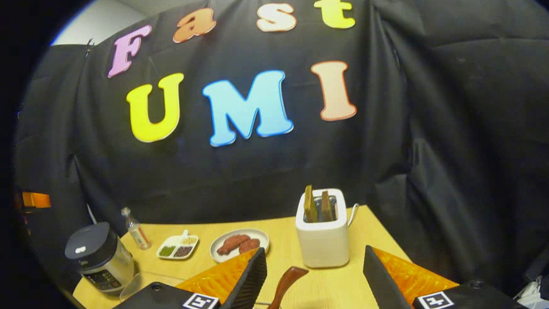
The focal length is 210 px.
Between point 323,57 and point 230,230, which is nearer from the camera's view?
point 230,230

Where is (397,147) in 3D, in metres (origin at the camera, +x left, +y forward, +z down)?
(-0.576, 0.831, -0.048)

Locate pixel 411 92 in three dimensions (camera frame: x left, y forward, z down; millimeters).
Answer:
(-609, 742, -346)

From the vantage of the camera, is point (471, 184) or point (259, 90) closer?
point (471, 184)

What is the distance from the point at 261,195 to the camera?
0.899m

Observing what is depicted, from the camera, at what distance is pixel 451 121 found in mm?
550

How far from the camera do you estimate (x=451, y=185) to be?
1.888ft

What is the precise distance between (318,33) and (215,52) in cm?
49.6

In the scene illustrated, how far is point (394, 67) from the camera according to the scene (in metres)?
0.774

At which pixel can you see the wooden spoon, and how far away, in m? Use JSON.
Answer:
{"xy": [278, 302], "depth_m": 0.249}

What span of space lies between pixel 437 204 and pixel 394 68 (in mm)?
747

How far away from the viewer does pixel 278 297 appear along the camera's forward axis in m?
0.254

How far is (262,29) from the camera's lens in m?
0.806

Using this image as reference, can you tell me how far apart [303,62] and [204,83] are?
0.456 meters

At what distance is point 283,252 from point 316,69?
841 mm

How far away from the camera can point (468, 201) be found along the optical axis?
48.7 centimetres

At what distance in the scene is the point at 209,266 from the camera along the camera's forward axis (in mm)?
515

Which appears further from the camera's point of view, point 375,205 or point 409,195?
point 375,205
